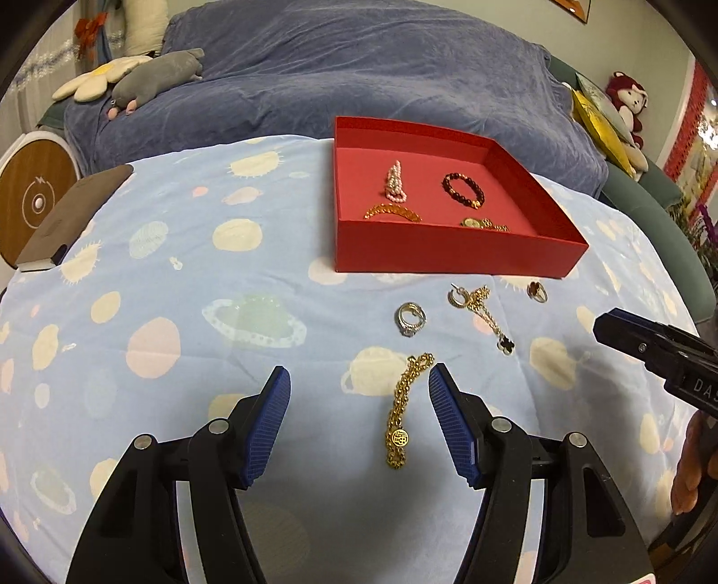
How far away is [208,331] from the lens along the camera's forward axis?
163 millimetres

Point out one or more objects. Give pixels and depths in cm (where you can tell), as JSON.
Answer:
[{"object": "gold chain", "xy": [400, 405]}, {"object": "red box", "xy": [453, 258], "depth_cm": 20.5}, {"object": "tablecloth", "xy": [179, 279], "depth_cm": 18.5}]

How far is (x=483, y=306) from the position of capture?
0.20 meters

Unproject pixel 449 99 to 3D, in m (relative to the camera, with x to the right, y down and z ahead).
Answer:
(0.292, -0.662, 0.702)

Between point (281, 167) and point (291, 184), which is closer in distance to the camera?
point (291, 184)

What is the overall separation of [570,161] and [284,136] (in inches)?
41.95

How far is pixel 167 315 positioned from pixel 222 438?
143 millimetres

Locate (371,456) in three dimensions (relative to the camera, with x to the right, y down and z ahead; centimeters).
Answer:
(0.6, 8.2, 13.3)

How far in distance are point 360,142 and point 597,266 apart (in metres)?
0.36

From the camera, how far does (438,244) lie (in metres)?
0.19

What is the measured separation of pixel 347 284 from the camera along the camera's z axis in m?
0.20

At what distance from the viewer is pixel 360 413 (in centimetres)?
14.7

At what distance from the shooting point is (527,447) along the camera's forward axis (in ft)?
0.20

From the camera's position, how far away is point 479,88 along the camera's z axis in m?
0.84

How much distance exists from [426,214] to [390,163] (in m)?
0.11

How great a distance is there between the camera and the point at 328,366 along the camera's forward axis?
162mm

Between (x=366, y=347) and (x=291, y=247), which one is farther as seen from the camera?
(x=291, y=247)

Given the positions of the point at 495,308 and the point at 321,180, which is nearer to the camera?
the point at 495,308
